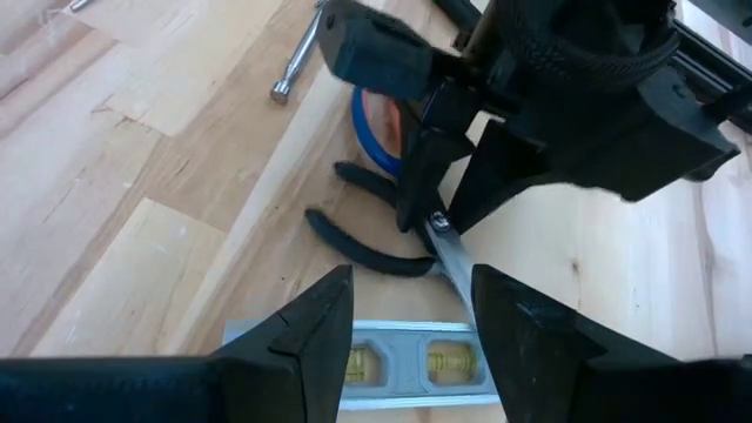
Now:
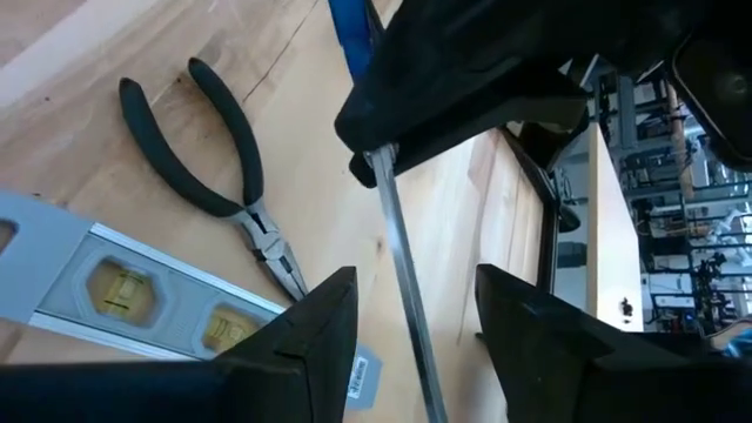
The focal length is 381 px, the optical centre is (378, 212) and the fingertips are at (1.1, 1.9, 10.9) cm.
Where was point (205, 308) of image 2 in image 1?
[420, 350]
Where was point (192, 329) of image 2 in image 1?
[417, 372]
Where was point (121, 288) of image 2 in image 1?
[352, 360]
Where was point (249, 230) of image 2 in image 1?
[447, 276]
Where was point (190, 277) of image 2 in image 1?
[399, 330]
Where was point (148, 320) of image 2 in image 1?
[381, 377]
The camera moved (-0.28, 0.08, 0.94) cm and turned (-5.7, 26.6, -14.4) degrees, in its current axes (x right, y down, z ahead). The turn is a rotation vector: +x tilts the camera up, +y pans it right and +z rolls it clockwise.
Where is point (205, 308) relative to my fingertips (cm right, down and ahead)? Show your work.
Match in image 1: (420, 350)
Lens distortion: small
Corrected for the turn = (420, 350) rotated by (5.7, -26.6, 14.4) degrees = (206, 300)
Parallax in y = 300 - 308 = -8 px, too small to triangulate
Estimated depth: about 17.1 cm
Right of the camera = (x - centre x) * depth / focal length = (205 - 378) * 17.1 / 381 = -7.8 cm
Down from the camera = (y - centre y) * depth / focal length = (308 - 212) * 17.1 / 381 = 4.3 cm
Offset = (right, down, depth) - fingertips = (-7.8, 4.3, 17.1) - (1.1, 1.9, 10.9) = (-8.9, 2.4, 6.2) cm
Would closing now pinch that exact spot? no
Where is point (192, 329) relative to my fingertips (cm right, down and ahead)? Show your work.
Match in image 1: (417, 372)
Lens distortion: small
Corrected for the turn = (417, 372) rotated by (5.7, -26.6, 14.4) degrees = (197, 322)
Parallax in y = 322 - 329 = -7 px, too small to triangulate
Estimated depth: about 16.6 cm
Right of the camera = (x - centre x) * depth / focal length = (192 - 378) * 16.6 / 381 = -8.1 cm
Down from the camera = (y - centre y) * depth / focal length = (329 - 212) * 16.6 / 381 = 5.1 cm
Offset = (right, down, depth) - fingertips = (-8.1, 5.1, 16.6) - (1.1, 1.9, 10.9) = (-9.2, 3.2, 5.7) cm
Would closing now pinch that exact spot? no
